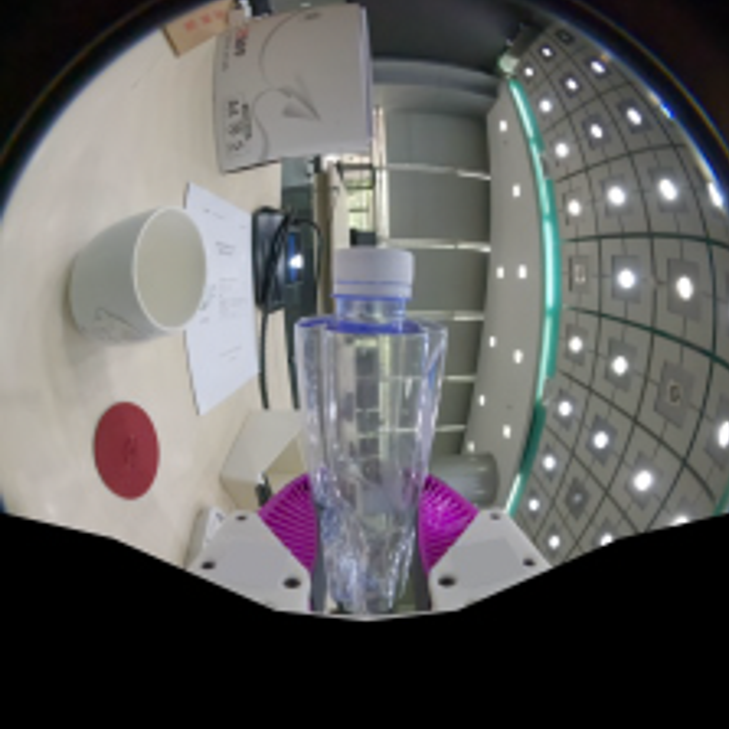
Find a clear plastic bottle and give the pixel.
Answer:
(374, 439)

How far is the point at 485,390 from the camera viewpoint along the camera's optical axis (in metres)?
5.181

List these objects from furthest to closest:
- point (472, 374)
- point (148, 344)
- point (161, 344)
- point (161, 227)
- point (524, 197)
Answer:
point (472, 374) > point (524, 197) > point (161, 344) > point (148, 344) > point (161, 227)

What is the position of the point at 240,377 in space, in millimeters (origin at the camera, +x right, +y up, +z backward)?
(-204, -22, -439)

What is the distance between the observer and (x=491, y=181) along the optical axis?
12.855 feet

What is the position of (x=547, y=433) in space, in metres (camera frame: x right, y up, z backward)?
(2.230, -0.846, -2.891)

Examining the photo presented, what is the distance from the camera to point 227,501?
357mm

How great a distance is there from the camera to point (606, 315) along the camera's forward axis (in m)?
1.813

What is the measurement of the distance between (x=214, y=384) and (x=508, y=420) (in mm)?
4582

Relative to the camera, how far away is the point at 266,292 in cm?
50.1

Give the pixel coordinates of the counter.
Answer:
[99,357]

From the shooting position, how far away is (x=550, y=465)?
106.93 inches

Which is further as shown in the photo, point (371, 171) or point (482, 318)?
point (482, 318)

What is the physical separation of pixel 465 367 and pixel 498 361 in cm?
118.9

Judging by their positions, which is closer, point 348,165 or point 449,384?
point 348,165

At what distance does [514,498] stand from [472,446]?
2.191 metres

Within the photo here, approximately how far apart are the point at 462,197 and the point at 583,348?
346.3cm

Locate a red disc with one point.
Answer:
(125, 449)

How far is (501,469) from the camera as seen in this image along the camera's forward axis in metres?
4.201

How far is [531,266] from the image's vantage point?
3207 millimetres
